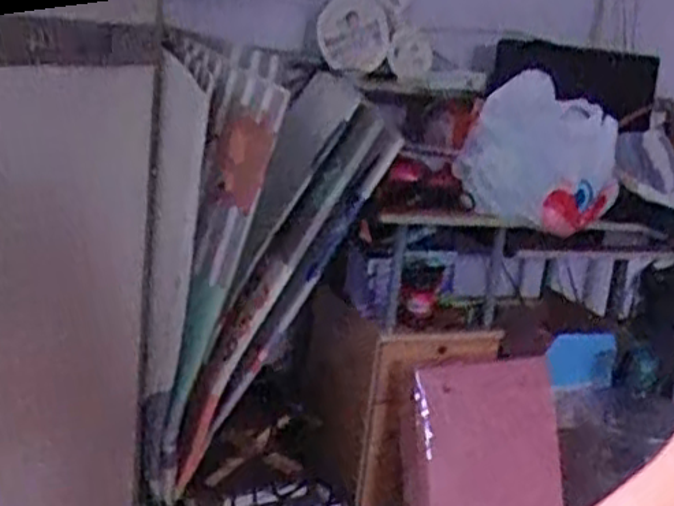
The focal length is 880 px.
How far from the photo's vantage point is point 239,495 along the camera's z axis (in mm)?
1731

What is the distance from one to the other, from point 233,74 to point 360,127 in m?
0.28

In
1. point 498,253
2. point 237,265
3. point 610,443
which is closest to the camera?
point 237,265

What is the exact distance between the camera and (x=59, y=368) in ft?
4.55

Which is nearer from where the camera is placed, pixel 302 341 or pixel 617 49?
pixel 302 341

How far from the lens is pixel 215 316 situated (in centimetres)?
158.6

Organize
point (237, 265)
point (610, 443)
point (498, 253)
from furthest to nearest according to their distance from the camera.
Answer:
1. point (610, 443)
2. point (498, 253)
3. point (237, 265)

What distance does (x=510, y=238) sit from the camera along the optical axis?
1705 millimetres

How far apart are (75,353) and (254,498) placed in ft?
1.83

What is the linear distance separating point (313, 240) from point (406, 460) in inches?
19.98

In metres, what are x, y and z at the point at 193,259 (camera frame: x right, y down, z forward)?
(-0.240, 0.010, 1.490)

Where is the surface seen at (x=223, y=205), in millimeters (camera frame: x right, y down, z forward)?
(-187, -78, 1463)

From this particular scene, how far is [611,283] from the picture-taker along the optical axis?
2291mm

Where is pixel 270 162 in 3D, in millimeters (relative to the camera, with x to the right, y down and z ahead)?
(-111, -150, 1463)

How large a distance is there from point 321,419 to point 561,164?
2.326ft

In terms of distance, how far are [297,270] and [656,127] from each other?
913mm

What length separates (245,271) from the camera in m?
1.60

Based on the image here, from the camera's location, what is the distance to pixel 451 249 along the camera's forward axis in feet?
5.74

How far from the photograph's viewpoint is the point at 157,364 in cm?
155.1

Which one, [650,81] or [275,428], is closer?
[275,428]

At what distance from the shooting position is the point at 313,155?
5.246 feet

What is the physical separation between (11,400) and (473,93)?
1.08 metres
